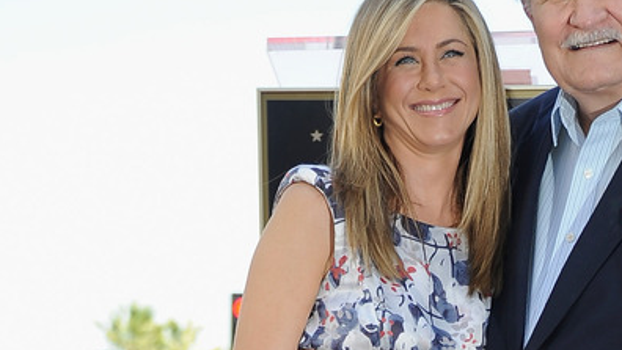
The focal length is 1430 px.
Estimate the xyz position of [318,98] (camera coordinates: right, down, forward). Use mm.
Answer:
(21, -225, 4199)

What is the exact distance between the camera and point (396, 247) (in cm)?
337

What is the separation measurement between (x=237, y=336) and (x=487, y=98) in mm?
846

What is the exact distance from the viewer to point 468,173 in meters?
3.54

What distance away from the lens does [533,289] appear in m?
3.20

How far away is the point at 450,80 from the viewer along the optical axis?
3.44 metres

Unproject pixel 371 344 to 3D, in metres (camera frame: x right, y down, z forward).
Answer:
(0.14, 0.39, 3.24)

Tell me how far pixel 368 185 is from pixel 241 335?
460 millimetres

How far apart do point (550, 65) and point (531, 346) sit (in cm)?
74

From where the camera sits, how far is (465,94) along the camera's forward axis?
3455 millimetres

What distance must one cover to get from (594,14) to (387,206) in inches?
26.2

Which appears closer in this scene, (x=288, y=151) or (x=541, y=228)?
(x=541, y=228)

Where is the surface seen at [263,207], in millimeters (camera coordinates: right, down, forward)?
(-143, 99, 4302)

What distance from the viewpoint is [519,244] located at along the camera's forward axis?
10.7ft

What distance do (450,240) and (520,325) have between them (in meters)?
0.36

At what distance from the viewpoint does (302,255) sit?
325 centimetres

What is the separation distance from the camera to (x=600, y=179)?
320 cm

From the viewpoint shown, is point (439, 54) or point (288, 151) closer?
point (439, 54)

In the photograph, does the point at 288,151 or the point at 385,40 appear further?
the point at 288,151

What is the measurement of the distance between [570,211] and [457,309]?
0.36 meters

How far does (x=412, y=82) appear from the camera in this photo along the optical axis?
3.43 meters
